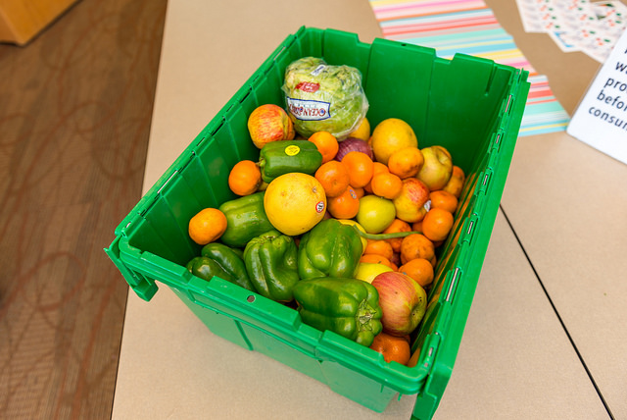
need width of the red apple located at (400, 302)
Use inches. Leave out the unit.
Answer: 3.1
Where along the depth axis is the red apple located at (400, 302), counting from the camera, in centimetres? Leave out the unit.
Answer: 61.0
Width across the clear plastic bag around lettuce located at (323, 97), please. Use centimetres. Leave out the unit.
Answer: 13.8
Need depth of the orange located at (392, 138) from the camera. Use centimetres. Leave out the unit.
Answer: 81.7
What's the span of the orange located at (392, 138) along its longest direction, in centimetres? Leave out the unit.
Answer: 7.4
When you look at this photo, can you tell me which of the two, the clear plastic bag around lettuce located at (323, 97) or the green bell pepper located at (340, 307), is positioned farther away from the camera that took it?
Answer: clear plastic bag around lettuce
